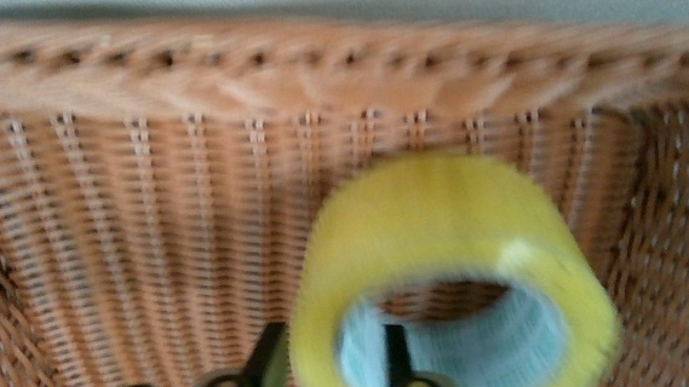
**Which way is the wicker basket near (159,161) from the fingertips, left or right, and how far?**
7.1cm left, approximately.

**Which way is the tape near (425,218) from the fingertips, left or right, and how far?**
3.1cm right, approximately.

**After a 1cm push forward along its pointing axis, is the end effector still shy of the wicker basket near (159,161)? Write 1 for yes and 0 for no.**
1

